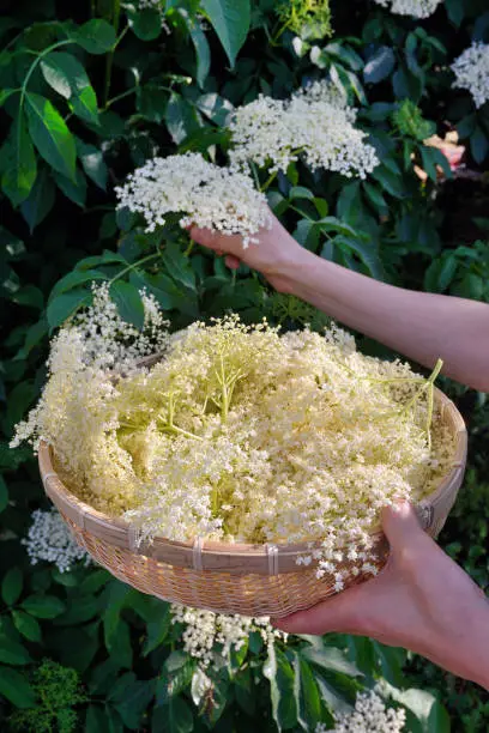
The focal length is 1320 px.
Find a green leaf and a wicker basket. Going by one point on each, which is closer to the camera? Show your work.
Green leaf: pixel (50, 134), depth ≈ 136.0 cm
Wicker basket: pixel (230, 563), depth ≈ 100.8 cm
Depths: 100.8 < 136.0
Answer: wicker basket
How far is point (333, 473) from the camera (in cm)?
105.5
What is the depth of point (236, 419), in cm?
114.2
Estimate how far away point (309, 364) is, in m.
1.14
